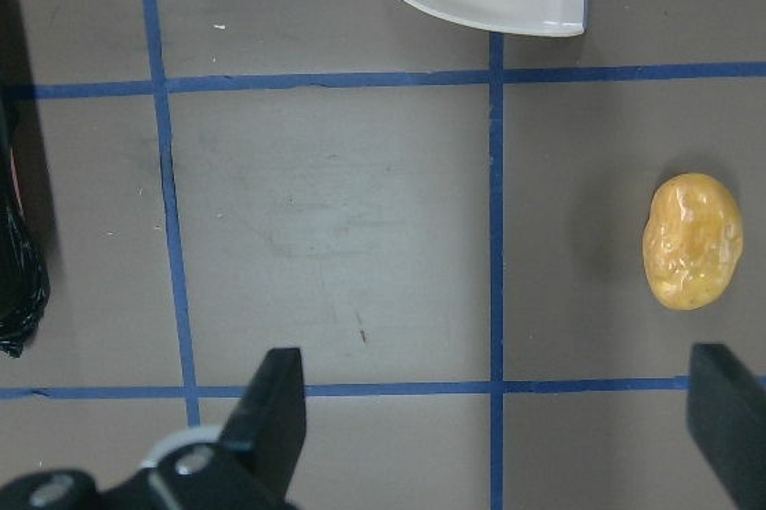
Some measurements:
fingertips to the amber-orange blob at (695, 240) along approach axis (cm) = 26
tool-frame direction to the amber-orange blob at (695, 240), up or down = down
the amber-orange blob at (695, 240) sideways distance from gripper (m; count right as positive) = 0.14
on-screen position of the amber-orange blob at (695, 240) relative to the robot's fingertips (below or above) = above
